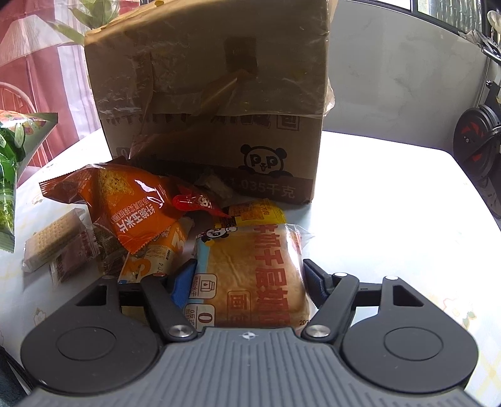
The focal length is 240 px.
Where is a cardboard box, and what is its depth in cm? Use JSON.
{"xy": [213, 103], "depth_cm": 18.3}
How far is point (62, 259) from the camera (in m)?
0.192
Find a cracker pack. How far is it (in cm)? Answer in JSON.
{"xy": [53, 241], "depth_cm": 19.8}
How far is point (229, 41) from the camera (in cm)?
15.8
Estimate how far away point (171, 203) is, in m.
0.194
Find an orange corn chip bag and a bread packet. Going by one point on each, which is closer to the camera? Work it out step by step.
Orange corn chip bag: pixel (125, 203), depth ≈ 16.1 cm
Bread packet: pixel (254, 275), depth ≈ 12.1 cm
Depths: 12.1 < 16.1
Answer: bread packet
